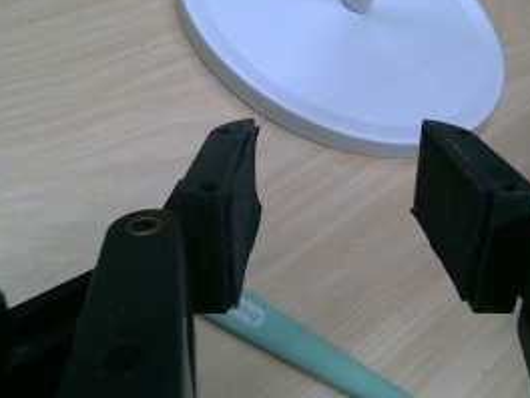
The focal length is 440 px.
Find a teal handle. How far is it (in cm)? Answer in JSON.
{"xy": [257, 322], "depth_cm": 15.4}
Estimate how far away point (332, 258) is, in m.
0.18
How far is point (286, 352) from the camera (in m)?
0.15
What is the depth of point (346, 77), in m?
0.23
